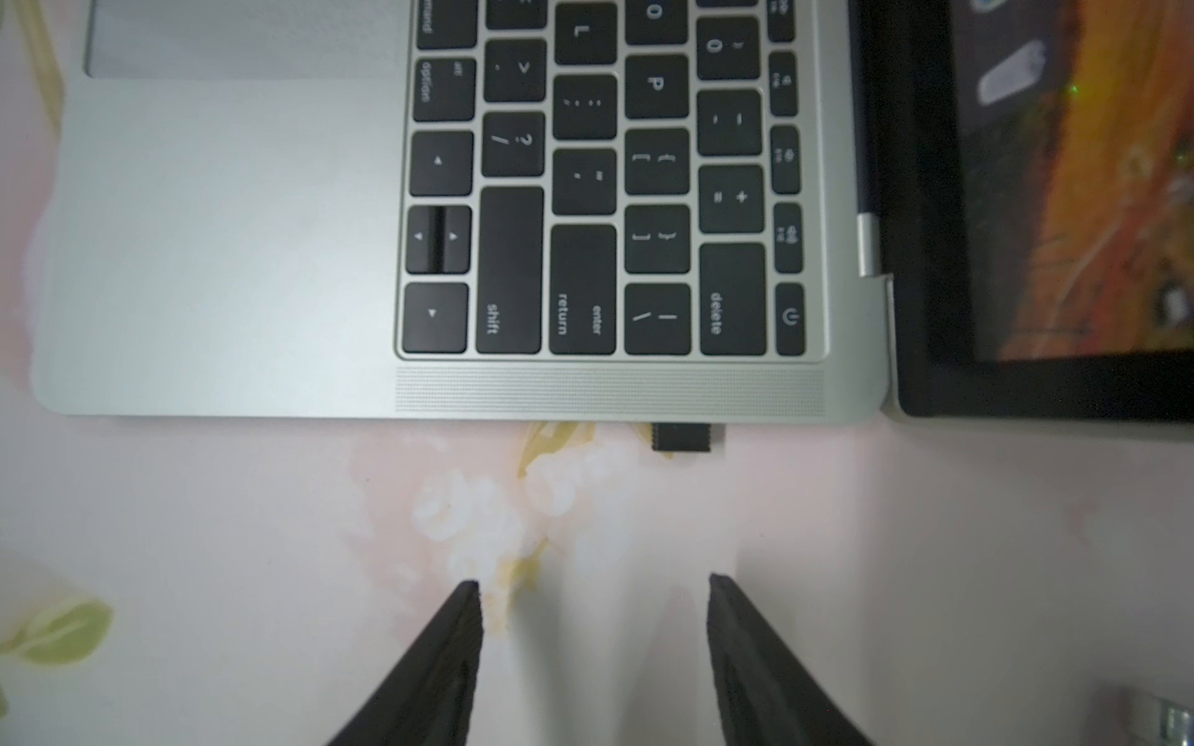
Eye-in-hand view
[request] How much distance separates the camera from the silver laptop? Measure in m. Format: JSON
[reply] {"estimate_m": 0.106}
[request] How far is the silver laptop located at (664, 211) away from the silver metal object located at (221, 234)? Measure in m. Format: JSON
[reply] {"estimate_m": 0.115}
